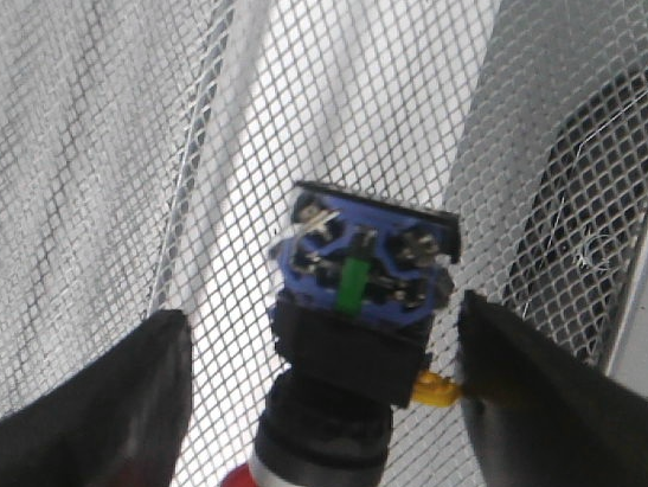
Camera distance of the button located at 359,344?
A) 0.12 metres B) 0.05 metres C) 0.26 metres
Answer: A
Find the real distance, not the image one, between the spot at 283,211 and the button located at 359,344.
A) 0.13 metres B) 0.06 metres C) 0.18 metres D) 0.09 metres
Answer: A
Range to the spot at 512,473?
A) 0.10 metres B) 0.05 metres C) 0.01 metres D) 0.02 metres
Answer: A
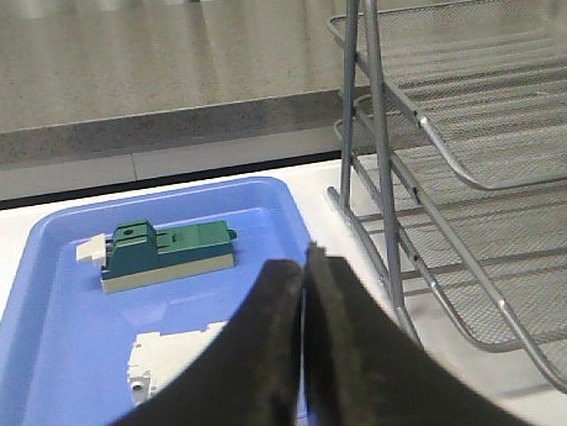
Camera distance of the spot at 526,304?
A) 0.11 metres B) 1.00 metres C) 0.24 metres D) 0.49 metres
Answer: D
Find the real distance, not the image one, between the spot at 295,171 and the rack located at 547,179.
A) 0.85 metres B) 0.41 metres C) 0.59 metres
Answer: B
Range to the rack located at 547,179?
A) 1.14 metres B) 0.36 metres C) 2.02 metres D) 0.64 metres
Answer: B
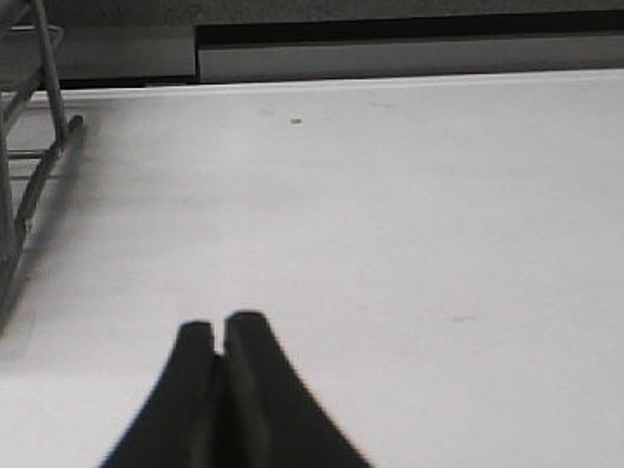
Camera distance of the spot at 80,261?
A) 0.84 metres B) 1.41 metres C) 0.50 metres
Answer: C
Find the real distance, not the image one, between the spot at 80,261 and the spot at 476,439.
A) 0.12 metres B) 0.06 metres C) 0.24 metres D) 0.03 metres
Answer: C
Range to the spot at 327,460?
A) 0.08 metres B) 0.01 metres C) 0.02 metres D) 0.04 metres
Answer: A
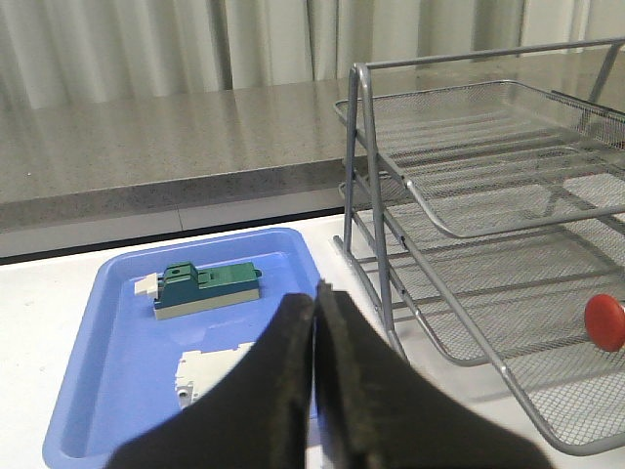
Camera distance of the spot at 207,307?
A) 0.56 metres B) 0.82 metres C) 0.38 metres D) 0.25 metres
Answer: A
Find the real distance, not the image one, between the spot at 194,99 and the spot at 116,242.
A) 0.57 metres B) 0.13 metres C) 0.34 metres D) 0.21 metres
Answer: A
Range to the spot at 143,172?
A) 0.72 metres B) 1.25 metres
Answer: A
